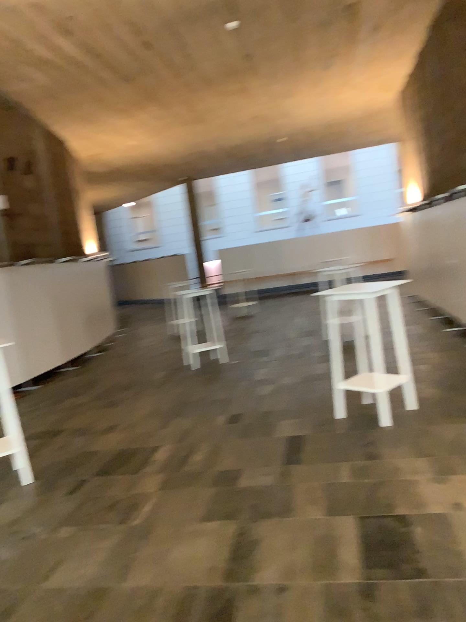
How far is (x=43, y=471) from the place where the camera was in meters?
4.38

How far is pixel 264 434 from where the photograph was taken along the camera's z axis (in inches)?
178

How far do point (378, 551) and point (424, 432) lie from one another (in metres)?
1.67

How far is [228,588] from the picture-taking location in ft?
8.27

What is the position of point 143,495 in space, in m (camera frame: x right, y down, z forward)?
(-0.63, 1.37, 3.66)

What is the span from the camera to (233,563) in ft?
8.86

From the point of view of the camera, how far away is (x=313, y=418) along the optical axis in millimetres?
4785

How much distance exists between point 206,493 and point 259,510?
49 centimetres

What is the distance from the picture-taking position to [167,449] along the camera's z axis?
14.7 feet

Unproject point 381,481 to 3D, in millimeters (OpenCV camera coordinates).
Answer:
(981, 1162, 3371)

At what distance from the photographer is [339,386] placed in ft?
15.7

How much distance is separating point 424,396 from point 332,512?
228cm

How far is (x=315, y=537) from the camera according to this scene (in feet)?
9.30

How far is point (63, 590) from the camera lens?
8.85ft

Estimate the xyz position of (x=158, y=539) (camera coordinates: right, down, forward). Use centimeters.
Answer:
(-44, 140, 305)
